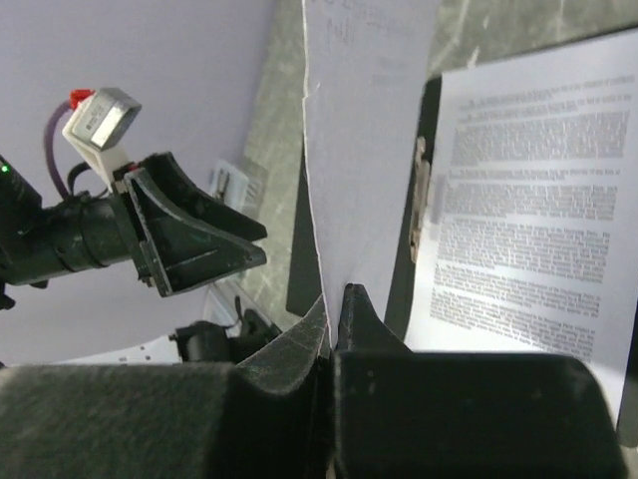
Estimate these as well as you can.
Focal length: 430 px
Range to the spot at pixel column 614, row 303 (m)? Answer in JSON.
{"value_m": 0.292}

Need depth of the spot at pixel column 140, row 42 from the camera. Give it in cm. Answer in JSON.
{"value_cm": 74.0}

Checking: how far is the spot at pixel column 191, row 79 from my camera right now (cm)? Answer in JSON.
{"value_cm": 79.7}

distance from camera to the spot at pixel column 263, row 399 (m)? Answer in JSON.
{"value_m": 0.044}

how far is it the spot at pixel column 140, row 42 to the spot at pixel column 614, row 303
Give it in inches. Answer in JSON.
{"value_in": 30.4}

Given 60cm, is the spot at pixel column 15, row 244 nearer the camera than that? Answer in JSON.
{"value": true}

